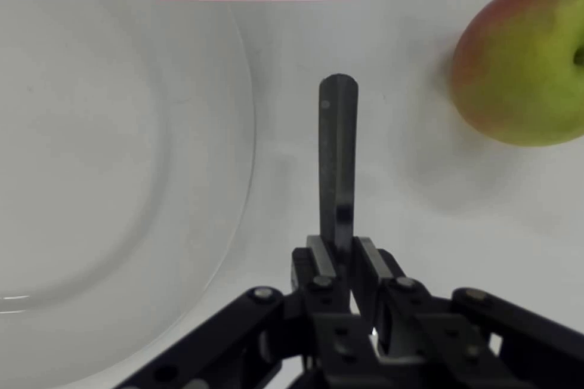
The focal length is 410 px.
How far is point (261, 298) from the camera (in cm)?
11.8
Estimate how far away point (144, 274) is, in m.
0.207
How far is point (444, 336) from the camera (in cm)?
9.4
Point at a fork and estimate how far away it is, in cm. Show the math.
Position in the image: (337, 155)
Edge pixels: (336, 249), (338, 74)
Apparent span = sqrt((338 - 336)**2 + (249 - 74)**2) = 175 px
True span ~ 6.9 cm
Depth = focal length * true span / apparent span = 410 * 6.9 / 175 = 16.2 cm
